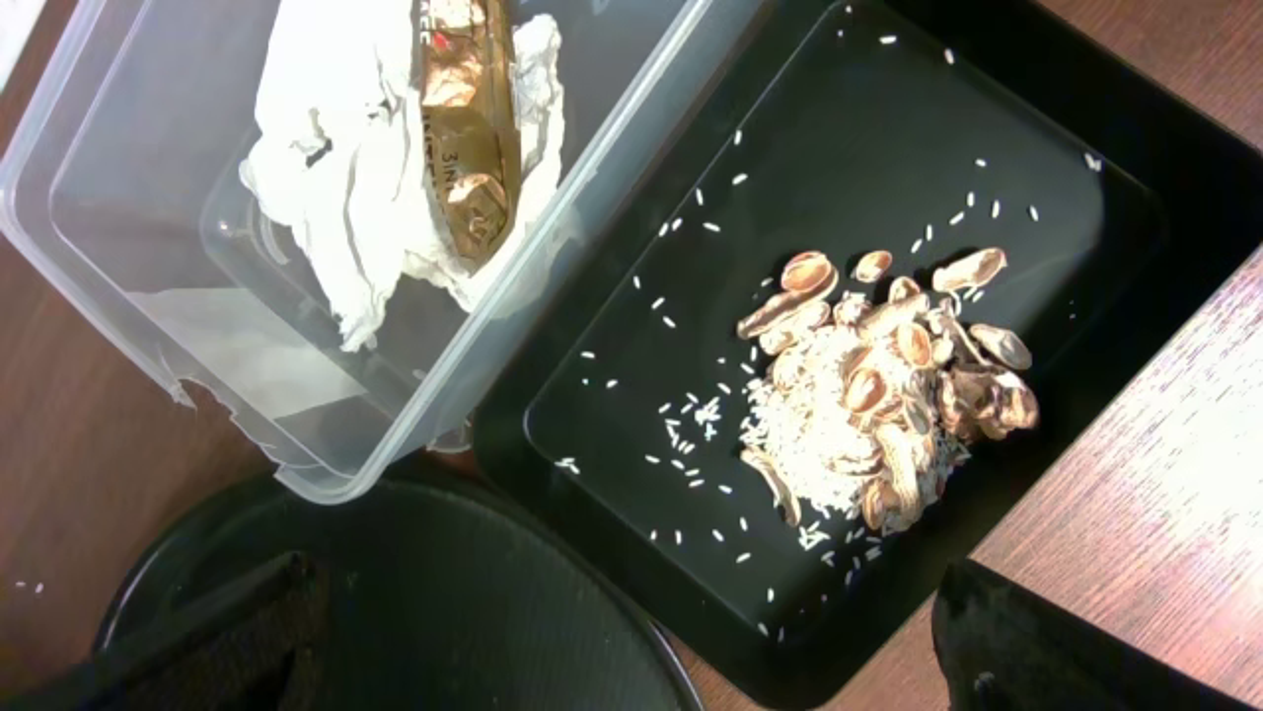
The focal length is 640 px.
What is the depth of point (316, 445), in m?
0.23
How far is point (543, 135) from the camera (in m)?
0.29
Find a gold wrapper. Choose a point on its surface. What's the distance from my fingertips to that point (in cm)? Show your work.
Where the fingertips would meet: at (624, 589), depth ≈ 9.5 cm
Gold wrapper: at (458, 119), depth ≈ 27.1 cm
Forward = object depth - fingertip depth = 27.1 - 9.5 = 17.6 cm
Right of the fingertips ≈ -7.1 cm
Down from the fingertips ≈ -13.4 cm
Straight-line distance = √(forward² + right² + down²) = √(17.6² + (-7.1)² + (-13.4)²) = 23.2 cm
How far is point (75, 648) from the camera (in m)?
0.38
